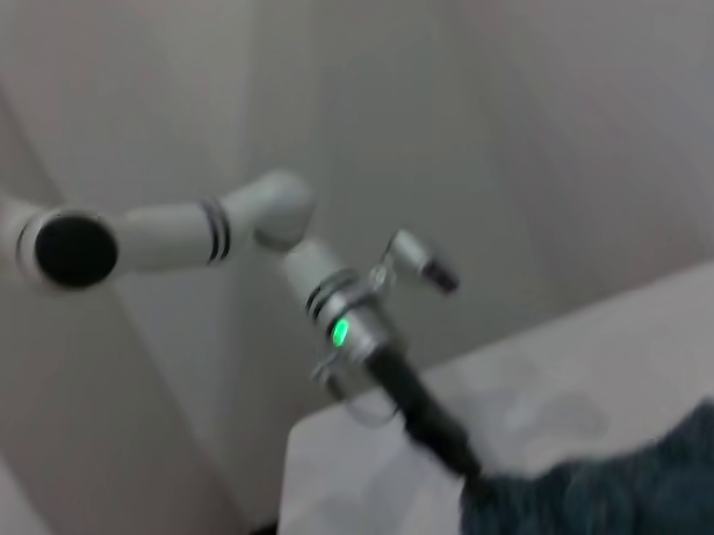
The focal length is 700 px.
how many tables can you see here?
just one
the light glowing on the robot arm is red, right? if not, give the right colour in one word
green
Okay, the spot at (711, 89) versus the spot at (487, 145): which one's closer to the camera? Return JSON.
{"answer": "spot at (711, 89)"}
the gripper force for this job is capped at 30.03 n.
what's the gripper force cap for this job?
the gripper force is capped at 30.03 n.
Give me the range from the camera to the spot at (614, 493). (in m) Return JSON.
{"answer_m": 0.523}
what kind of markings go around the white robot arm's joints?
dark ring-like bands
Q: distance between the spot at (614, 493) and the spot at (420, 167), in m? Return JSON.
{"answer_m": 0.773}
